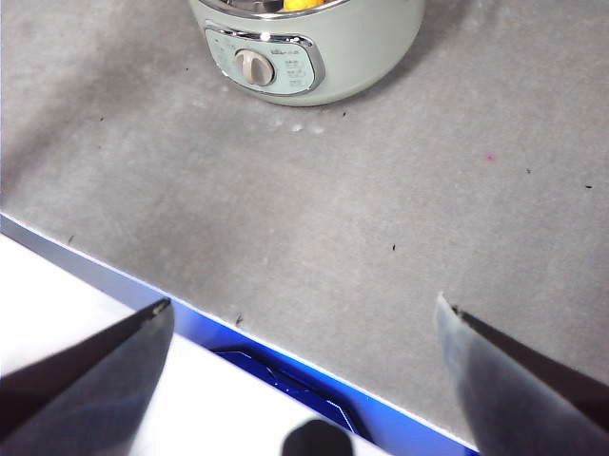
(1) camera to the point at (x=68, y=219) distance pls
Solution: 47.7 centimeters
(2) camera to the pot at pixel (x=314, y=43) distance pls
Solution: 37.6 centimeters
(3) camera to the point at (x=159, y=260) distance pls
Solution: 44.1 centimeters
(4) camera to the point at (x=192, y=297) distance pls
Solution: 42.0 centimeters
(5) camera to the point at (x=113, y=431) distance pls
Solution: 9.6 centimeters
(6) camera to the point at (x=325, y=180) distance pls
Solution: 44.4 centimeters
